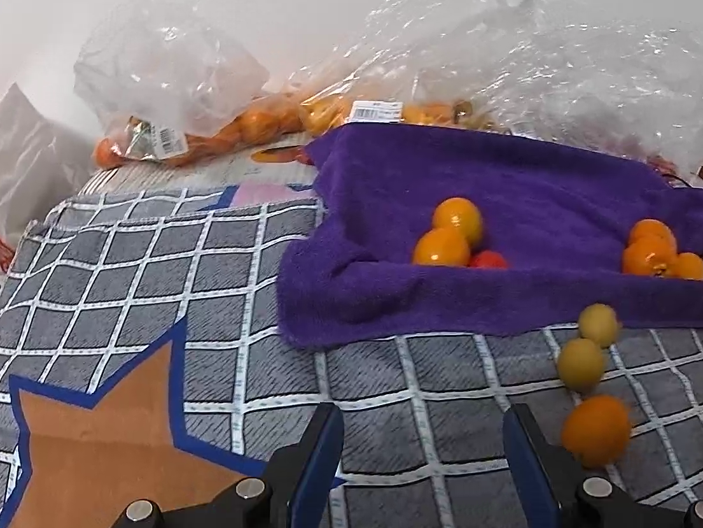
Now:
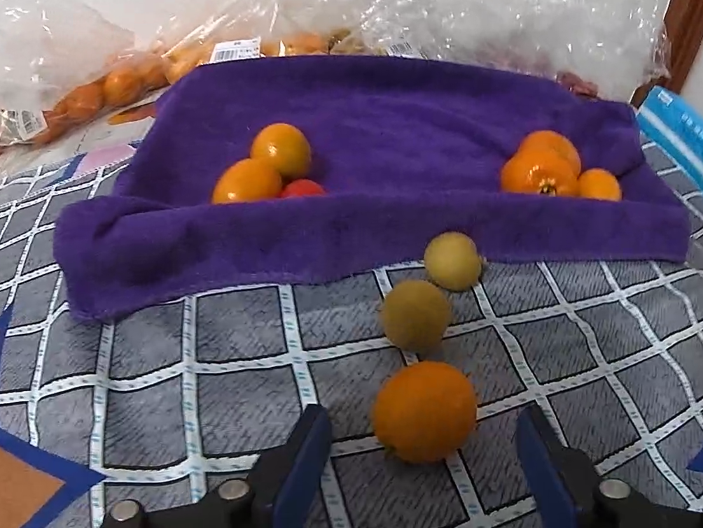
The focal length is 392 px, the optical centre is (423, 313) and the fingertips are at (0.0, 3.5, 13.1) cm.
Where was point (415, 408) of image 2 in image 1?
[599, 429]
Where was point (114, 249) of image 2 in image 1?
[349, 292]
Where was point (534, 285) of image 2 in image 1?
[648, 345]
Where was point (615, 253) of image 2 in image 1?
out of view
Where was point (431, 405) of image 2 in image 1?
[608, 428]
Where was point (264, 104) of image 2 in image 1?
[413, 169]
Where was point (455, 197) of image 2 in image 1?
[607, 278]
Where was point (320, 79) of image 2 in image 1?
[458, 152]
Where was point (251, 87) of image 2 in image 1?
[401, 151]
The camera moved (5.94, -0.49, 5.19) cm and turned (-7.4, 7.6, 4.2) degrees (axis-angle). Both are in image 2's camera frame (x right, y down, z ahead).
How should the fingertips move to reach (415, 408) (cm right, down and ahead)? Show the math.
Match in image 1: (599, 429)
Lens distortion: too large to triangulate
Depth ≈ 11.1 cm
Right of the camera = (x - centre x) * depth / focal length = (415 - 423) * 11.1 / 392 = -0.2 cm
Down from the camera = (y - centre y) * depth / focal length = (408 - 313) * 11.1 / 392 = 2.7 cm
Offset = (right, down, depth) - fingertips = (-0.2, 2.7, 11.1) - (0.0, 3.5, 13.1) = (-0.2, -0.8, -2.0) cm
Would the fingertips close on that exact spot? maybe
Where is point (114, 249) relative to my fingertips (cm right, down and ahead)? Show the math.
Match in image 1: (349, 292)
Lens distortion: too large to triangulate
Depth ≈ 11.3 cm
Right of the camera ≈ -11.7 cm
Down from the camera ≈ -2.4 cm
Offset = (right, down, depth) - fingertips = (-11.7, -2.4, 11.3) - (0.0, 3.5, 13.1) = (-11.7, -5.9, -1.8) cm
Would the fingertips close on that exact spot? no
